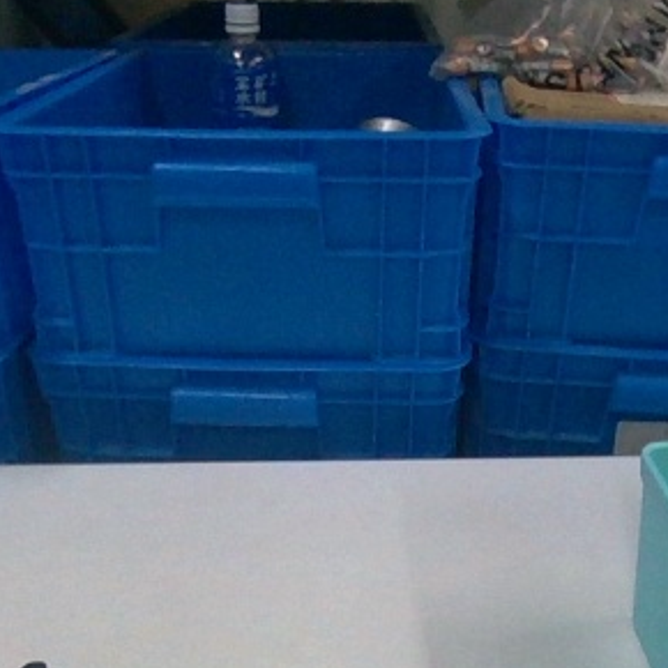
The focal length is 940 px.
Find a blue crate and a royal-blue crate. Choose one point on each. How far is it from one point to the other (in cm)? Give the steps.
Blue crate: at (185, 236), depth ≈ 60.2 cm
Royal-blue crate: at (123, 408), depth ≈ 66.8 cm
Difference in the image plane ≈ 12.2 cm
Depth difference = 66.8 - 60.2 = 6.6 cm
Total distance = √(difference in the image plane² + depth difference²) = √(12.2² + 6.6²) = 13.9 cm
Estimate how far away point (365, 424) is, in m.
0.67
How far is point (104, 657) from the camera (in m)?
0.46
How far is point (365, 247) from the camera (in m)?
0.61
